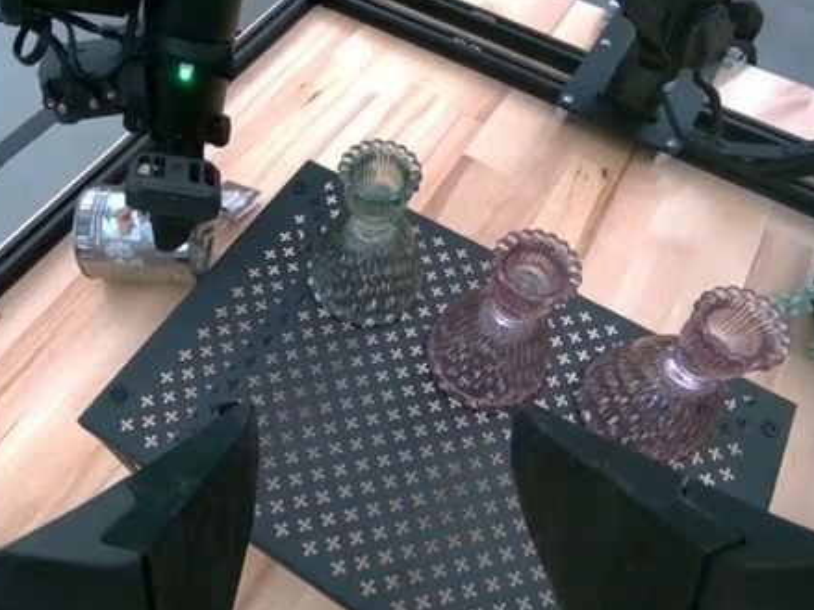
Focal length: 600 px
Prompt: To slide the small paper tag near (241, 195) toward the centre of the photo, which side of it should I push, right or left?
Response: left

Prompt: Suppose the picture is rotated 360 degrees. Which side of the gripper would the small paper tag near (241, 195) then be on, left or right?
Response: left

